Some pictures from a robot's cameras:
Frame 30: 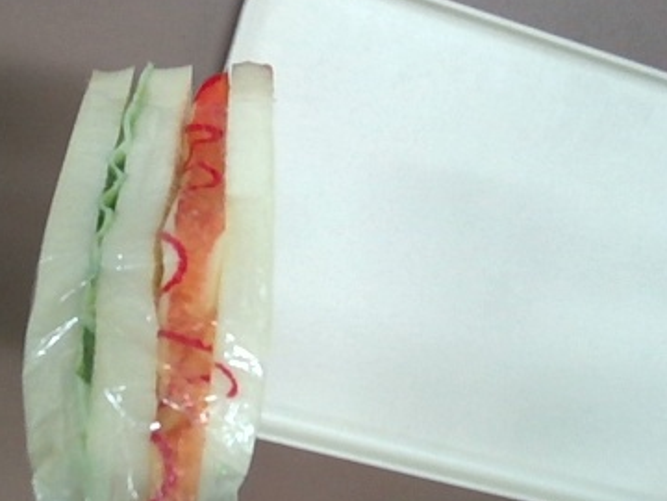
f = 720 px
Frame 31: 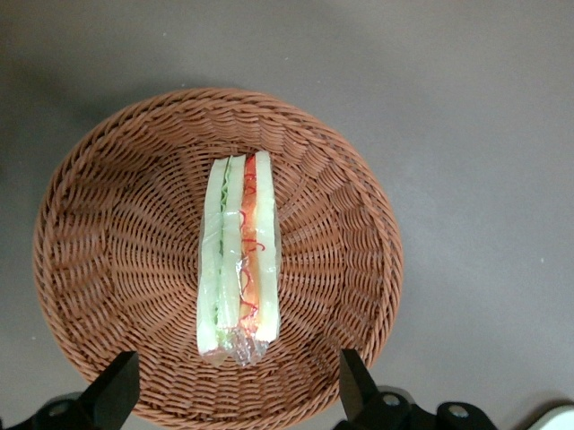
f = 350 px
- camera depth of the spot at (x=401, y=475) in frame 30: 46.4 cm
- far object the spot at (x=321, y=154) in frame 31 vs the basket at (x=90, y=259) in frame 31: the basket at (x=90, y=259) in frame 31
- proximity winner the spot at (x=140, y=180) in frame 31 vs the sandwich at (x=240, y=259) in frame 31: the sandwich at (x=240, y=259) in frame 31
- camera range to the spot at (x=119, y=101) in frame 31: 29.9 cm
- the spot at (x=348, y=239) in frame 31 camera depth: 30.9 cm
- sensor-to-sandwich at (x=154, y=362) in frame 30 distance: 12.4 cm
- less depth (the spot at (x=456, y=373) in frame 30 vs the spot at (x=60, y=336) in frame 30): the spot at (x=60, y=336) in frame 30
